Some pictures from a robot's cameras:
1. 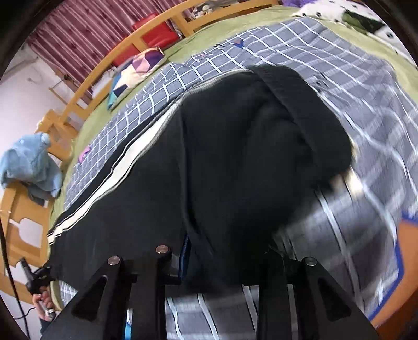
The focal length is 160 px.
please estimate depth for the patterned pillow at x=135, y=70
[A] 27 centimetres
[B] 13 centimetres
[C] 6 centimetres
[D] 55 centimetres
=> [D]
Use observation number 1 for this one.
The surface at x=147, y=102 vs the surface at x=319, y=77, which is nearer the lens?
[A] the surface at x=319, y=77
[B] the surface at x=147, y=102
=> [A]
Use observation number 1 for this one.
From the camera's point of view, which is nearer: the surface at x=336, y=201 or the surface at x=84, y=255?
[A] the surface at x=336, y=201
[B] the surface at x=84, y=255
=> [A]
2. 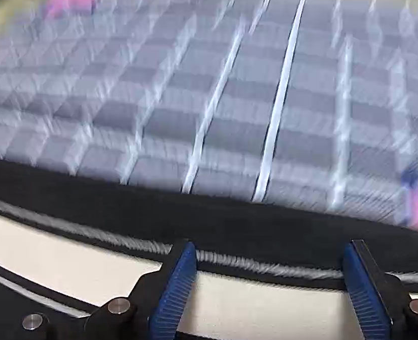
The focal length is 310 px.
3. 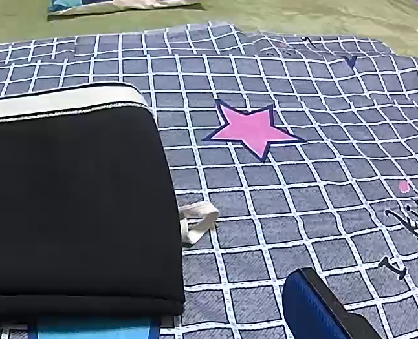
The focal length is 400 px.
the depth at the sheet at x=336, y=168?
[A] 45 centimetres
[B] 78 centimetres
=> [A]
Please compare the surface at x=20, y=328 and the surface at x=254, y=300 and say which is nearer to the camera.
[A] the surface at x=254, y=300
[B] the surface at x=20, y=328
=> [B]
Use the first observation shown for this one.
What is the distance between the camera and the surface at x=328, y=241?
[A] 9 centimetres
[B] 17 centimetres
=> [A]
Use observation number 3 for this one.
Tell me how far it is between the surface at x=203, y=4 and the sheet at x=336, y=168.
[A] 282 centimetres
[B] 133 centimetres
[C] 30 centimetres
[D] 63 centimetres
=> [D]
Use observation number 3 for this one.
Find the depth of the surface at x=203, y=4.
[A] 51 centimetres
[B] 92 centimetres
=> [B]
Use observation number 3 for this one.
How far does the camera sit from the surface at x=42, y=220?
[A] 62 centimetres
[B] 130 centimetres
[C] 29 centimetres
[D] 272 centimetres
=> [C]
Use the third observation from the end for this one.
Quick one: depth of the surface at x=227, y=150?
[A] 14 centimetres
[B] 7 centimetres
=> [A]
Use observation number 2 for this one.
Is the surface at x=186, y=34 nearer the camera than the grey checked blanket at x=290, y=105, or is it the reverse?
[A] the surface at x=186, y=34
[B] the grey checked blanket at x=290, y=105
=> [B]
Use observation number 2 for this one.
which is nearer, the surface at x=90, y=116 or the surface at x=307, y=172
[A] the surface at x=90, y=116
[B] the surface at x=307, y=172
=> [B]
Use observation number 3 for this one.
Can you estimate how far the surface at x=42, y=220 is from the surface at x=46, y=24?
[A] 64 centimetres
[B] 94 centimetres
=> [A]
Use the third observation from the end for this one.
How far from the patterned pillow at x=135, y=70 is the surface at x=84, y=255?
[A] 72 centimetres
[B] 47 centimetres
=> [A]
